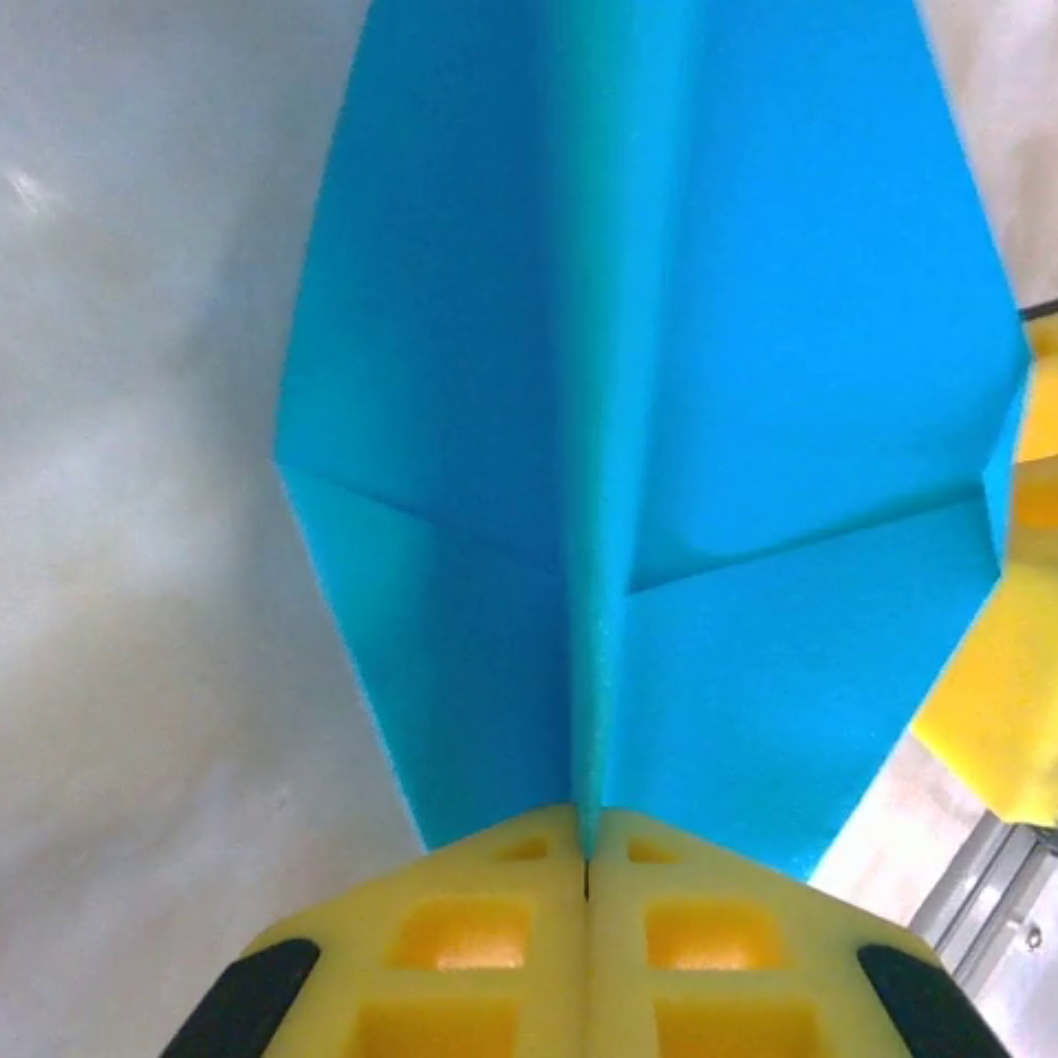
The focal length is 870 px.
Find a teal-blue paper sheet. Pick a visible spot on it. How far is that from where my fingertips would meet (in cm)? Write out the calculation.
Where the fingertips would meet: pixel (588, 852), depth ≈ 9.4 cm
Teal-blue paper sheet: pixel (655, 380), depth ≈ 7.7 cm
Forward = object depth - fingertip depth = 7.7 - 9.4 = -1.7 cm
Right of the fingertips ≈ 0.6 cm
Down from the fingertips ≈ -4.8 cm
Total distance = sqrt(forward^2 + right^2 + down^2) = sqrt((-1.7)^2 + 0.6^2 + (-4.8)^2) = 5.1 cm
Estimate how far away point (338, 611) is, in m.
0.10
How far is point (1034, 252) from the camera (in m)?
0.20
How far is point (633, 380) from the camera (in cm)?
7.6
